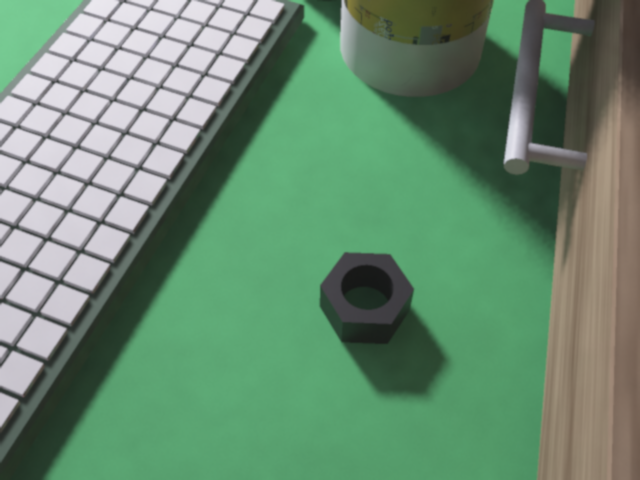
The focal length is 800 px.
In the real world, how wide is the nut in millimetres? No need to be exact.
Approximately 43 mm
